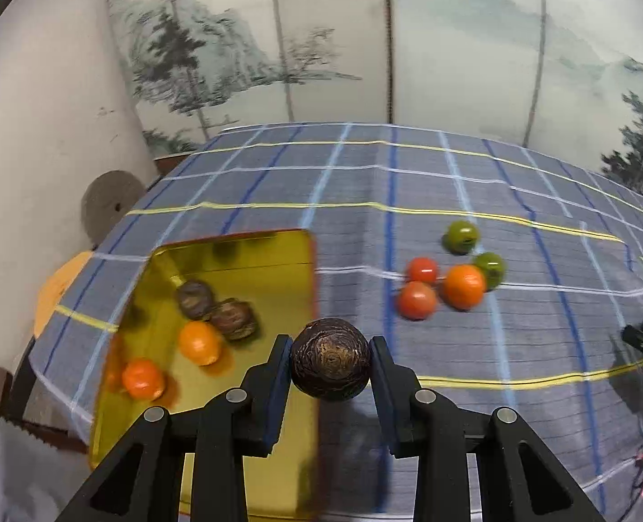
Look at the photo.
(1) Camera distance of the dark brown wrinkled fruit located at (330,358), in cm?
Solution: 9.9 cm.
(2) What's the camera's distance to the spot at (384,134), in cm?
Solution: 51.6 cm.
(3) distance from camera to the open gold tin located at (279,471), in cm?
Solution: 15.3 cm.
(4) Camera distance of the spot at (325,450), in cm?
Solution: 16.1 cm.
(5) Taking depth into account, what's the distance between the spot at (325,450) and the dark brown wrinkled fruit located at (330,358), in cm?
Solution: 11.4 cm.
(6) From this vantage point, how far off is the spot at (490,234), in cm?
Solution: 29.4 cm.
